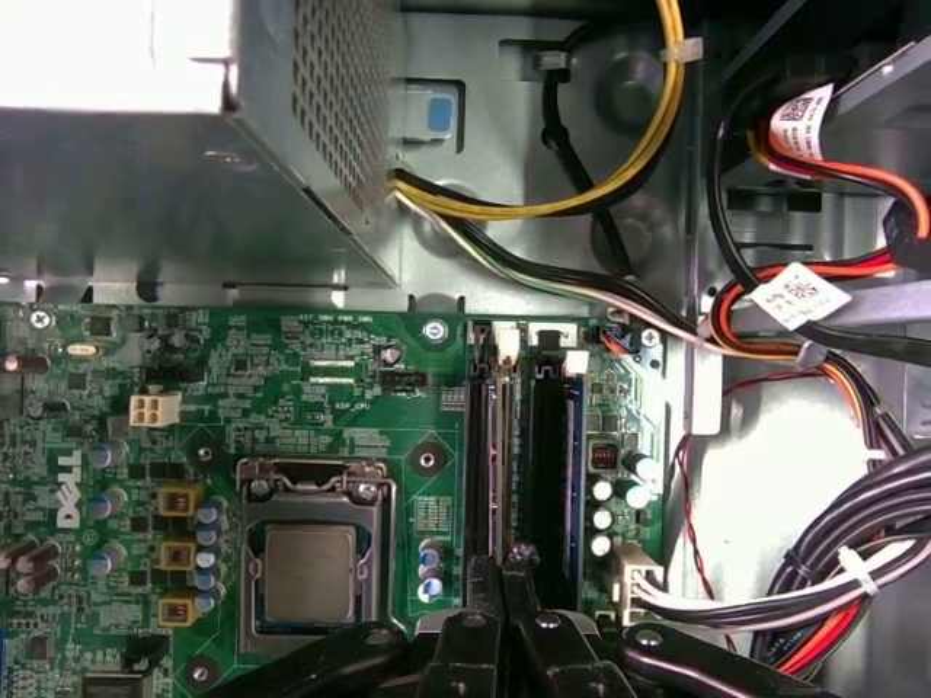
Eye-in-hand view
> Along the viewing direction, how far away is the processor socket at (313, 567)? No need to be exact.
About 19 centimeters.
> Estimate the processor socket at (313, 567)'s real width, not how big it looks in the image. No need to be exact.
About 3 centimeters.
